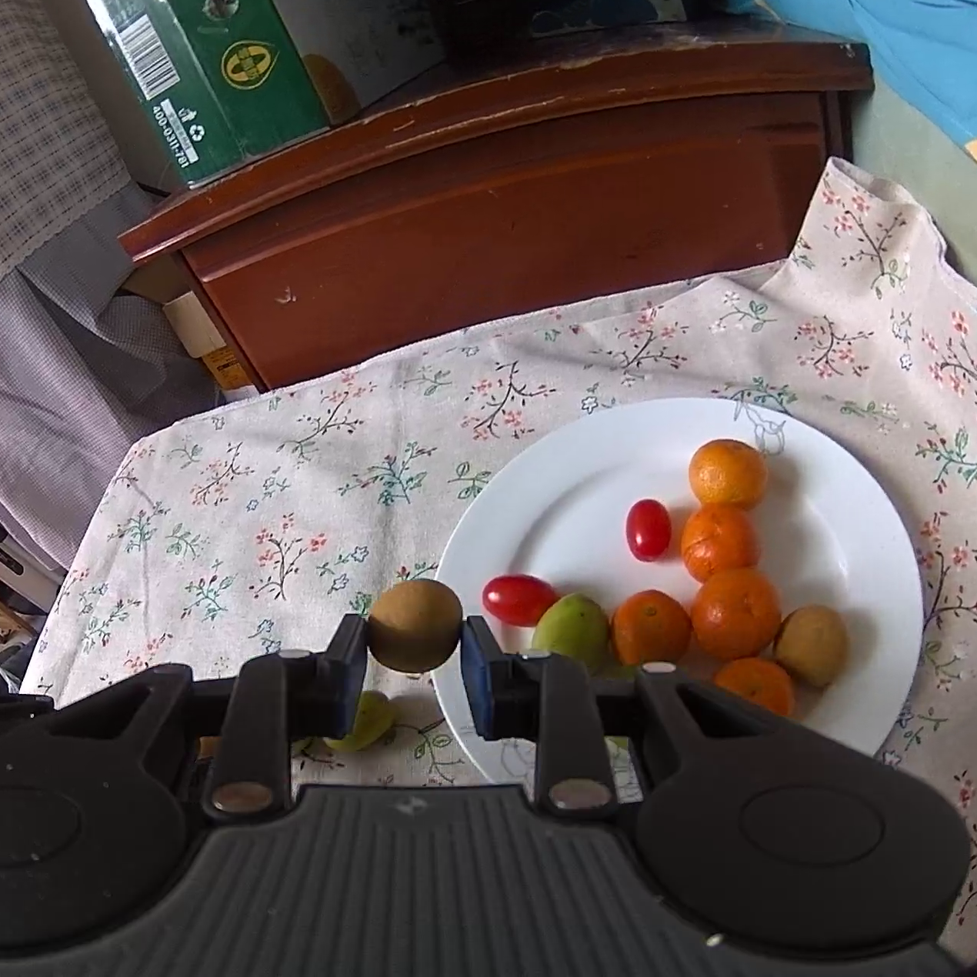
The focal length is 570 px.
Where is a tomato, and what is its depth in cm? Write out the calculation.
Pixel: (518, 600)
Opposite edges: (504, 622), (531, 576)
Apparent size = √((531 - 504)² + (622 - 576)²) = 53 px
Physical size ≈ 2.1 cm
Distance from the camera = focal length · physical size / apparent size = 570 · 2.1 / 53 = 22.6 cm
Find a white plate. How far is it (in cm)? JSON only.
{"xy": [834, 541], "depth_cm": 18.8}
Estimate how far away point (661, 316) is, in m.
0.320
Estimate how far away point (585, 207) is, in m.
0.295
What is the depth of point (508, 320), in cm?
36.0
